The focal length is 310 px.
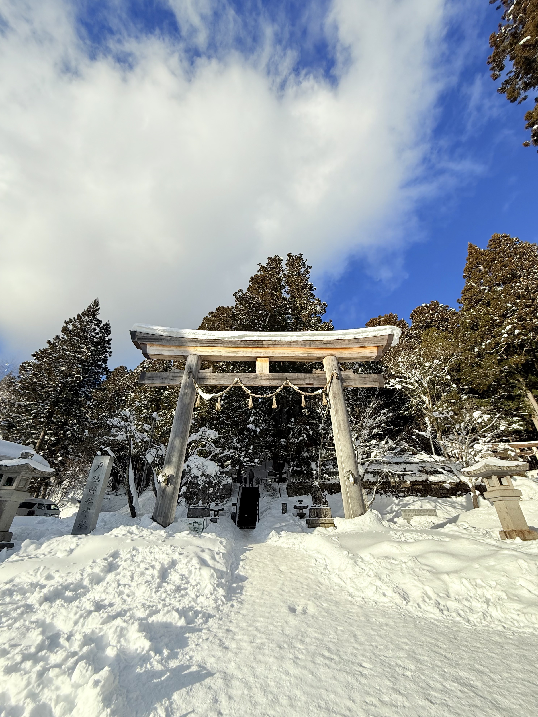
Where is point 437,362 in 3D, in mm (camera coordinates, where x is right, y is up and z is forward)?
(9910, -228, 18170)

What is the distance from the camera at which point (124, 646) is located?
9.10 feet

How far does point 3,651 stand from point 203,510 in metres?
9.78

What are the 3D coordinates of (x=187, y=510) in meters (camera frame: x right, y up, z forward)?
(-3.21, -5.98, 12.29)

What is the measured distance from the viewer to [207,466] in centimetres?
1435

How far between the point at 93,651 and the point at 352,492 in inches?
245

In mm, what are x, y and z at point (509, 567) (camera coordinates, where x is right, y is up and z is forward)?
(3237, -2802, 4155)

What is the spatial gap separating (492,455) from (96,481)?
1311 cm

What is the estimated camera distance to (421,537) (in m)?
6.25

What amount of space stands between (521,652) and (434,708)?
1.45 m

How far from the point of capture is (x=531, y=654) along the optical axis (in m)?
2.83

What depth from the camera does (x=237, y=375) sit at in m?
9.06

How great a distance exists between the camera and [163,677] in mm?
2447

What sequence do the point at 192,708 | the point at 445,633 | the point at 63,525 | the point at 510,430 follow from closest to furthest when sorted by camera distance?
the point at 192,708
the point at 445,633
the point at 63,525
the point at 510,430

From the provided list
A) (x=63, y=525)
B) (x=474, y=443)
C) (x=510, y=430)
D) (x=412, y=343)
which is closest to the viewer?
(x=63, y=525)

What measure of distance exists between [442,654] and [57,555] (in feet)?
16.5

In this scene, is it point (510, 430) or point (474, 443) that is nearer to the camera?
point (474, 443)

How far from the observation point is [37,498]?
14.9 metres

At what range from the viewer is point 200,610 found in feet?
12.3

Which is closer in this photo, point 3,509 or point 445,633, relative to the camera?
point 445,633

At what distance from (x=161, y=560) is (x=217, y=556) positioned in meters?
1.00

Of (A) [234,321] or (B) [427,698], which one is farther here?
(A) [234,321]

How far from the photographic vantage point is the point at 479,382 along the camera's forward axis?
18.2 meters
